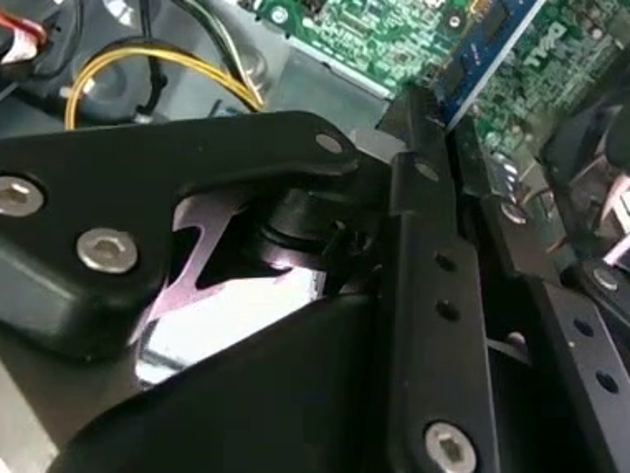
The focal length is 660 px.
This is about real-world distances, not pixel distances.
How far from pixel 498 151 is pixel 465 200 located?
0.244m

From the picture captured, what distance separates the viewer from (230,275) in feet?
0.357

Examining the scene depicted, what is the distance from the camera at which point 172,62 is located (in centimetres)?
35.5

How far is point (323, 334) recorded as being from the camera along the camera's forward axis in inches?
3.26

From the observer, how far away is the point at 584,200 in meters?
0.254

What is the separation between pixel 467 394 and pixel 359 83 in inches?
11.30

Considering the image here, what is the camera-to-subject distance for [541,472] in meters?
0.075

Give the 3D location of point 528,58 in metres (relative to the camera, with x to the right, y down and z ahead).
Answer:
(0.109, -0.091, 0.320)

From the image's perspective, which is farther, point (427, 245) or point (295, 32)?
point (295, 32)

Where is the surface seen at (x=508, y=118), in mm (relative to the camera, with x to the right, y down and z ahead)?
(104, -64, 341)

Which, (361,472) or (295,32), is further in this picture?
(295,32)

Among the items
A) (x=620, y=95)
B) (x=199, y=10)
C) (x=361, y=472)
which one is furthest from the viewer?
(x=199, y=10)

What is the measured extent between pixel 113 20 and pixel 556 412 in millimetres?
326

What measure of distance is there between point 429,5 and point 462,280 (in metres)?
0.249

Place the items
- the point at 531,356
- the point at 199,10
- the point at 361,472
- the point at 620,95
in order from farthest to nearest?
the point at 199,10
the point at 620,95
the point at 531,356
the point at 361,472

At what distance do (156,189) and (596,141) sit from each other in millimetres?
230

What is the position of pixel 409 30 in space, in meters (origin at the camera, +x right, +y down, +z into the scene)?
(0.047, -0.104, 0.319)

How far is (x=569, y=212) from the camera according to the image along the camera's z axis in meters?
0.259

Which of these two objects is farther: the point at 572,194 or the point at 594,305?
the point at 572,194

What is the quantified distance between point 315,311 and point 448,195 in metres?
0.041

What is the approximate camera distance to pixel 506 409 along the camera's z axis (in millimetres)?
82

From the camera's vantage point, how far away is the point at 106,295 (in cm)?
7.2

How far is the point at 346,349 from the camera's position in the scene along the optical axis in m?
0.082
